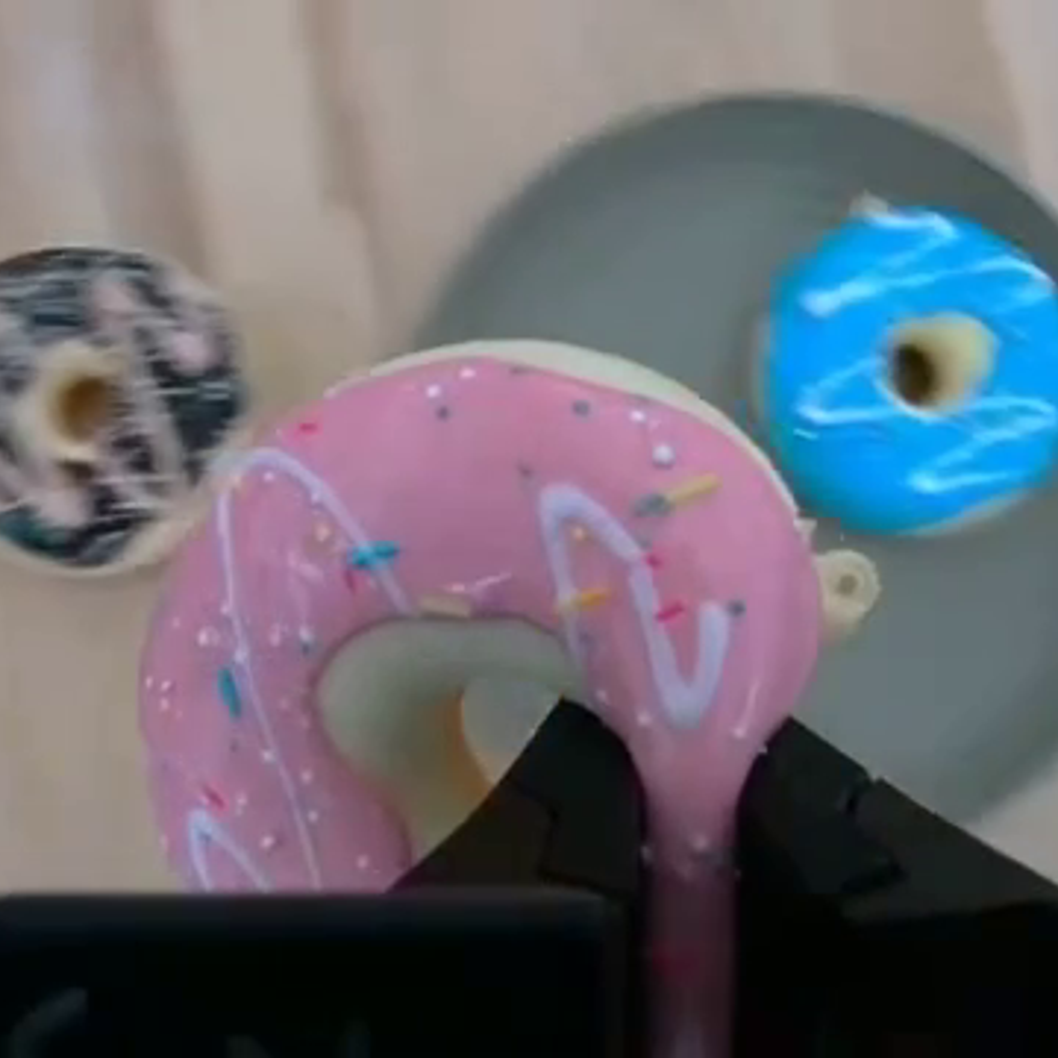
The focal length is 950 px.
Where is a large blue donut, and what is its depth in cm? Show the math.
Location: (894, 468)
Opposite edges: (921, 210), (921, 530)
Span in pixels = 530 - 210 = 320 px
True span ≈ 8.1 cm
Distance = focal length * true span / span in pixels = 950 * 8.1 / 320 = 24.0 cm
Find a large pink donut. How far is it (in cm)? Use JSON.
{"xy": [483, 486], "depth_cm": 8.5}
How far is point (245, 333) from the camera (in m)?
0.26
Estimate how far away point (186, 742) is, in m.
0.10
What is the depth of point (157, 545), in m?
0.23
